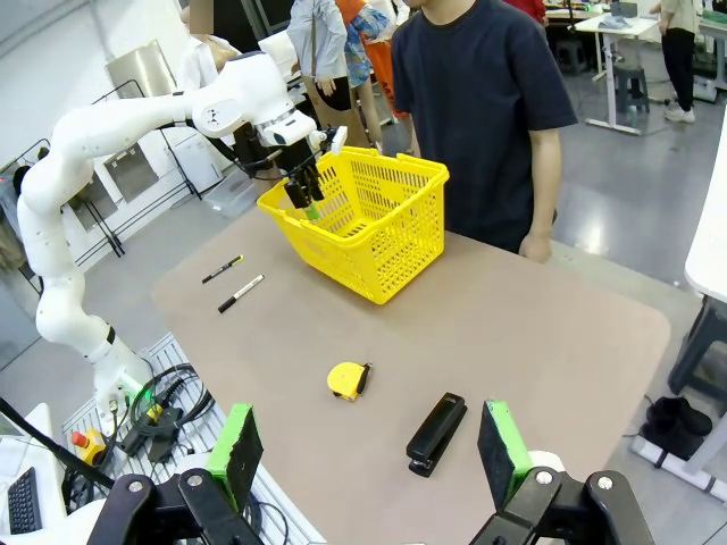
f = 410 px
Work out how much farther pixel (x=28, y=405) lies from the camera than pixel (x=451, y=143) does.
With pixel (x=451, y=143) set to zero depth, pixel (x=28, y=405) sits at 1.54 m.
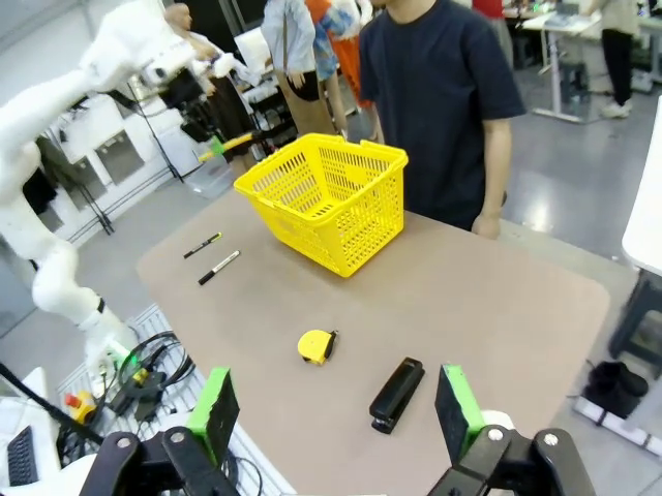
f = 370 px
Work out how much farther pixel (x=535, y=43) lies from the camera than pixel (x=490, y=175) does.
With pixel (x=490, y=175) set to zero depth, pixel (x=535, y=43) sits at 2.87 m.
